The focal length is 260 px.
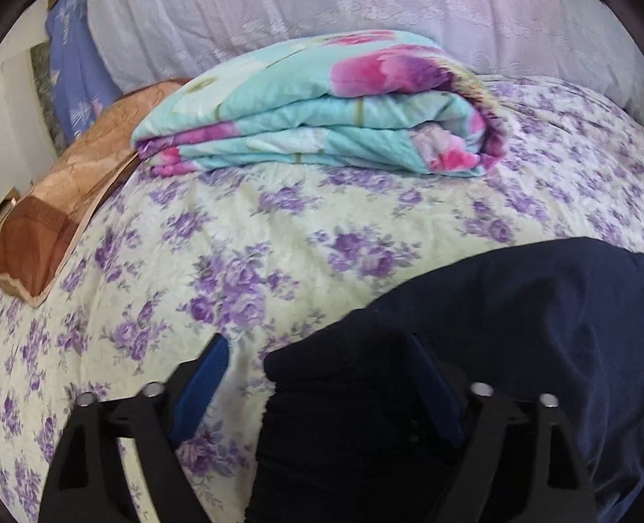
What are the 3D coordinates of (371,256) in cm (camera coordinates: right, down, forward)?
(3.0, -0.3, 15.6)

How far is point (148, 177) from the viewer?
10.99 inches

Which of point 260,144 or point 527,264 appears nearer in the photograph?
point 527,264

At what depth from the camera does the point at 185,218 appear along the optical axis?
207 millimetres

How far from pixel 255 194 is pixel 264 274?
0.088 m

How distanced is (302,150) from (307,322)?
16.8cm

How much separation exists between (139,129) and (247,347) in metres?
0.337

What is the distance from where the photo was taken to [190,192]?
23.6 cm

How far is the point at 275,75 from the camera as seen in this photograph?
0.217 meters

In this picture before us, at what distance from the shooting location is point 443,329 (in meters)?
0.105

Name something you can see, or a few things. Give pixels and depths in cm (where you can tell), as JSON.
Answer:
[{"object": "pants", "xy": [513, 329], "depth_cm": 9.2}, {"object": "orange-brown pillow", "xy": [59, 210]}]

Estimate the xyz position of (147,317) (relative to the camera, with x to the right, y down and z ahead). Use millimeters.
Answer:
(-115, 36, 141)

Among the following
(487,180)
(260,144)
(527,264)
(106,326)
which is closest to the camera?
(527,264)

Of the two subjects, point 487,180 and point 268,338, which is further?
point 487,180

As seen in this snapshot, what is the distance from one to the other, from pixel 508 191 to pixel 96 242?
1.373 feet

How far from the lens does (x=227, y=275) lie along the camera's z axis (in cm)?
15.9

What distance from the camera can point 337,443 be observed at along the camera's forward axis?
8.5 cm

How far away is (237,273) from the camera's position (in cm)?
15.9
